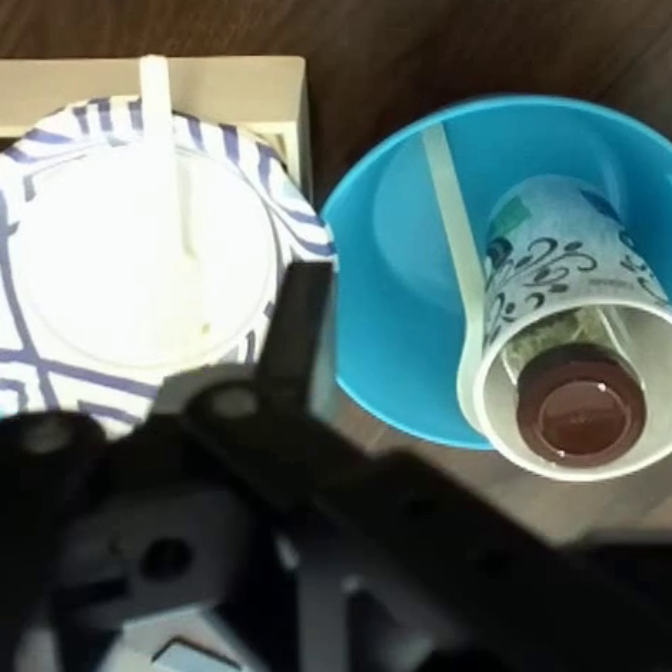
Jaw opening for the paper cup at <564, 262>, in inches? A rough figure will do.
3 inches
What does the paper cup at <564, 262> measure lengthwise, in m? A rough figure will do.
0.12 metres
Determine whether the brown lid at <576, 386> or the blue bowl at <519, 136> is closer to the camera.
The brown lid
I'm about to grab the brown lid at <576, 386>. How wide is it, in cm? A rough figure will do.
4 centimetres
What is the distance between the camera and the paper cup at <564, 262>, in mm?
398 millimetres
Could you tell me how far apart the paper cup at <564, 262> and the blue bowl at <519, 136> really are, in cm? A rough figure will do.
8 centimetres
